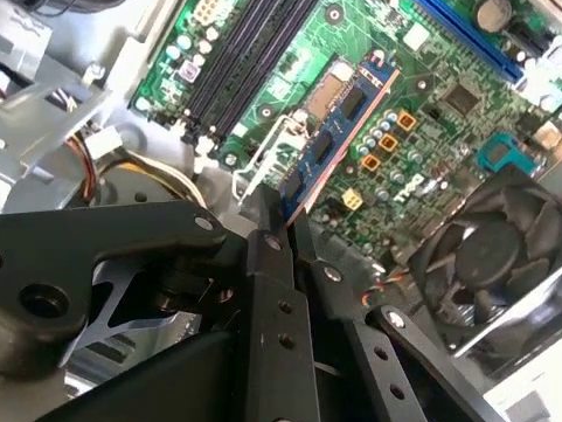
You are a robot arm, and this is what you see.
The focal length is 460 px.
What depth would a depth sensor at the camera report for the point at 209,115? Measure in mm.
316
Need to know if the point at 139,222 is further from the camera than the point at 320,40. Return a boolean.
False
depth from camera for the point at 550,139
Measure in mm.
309
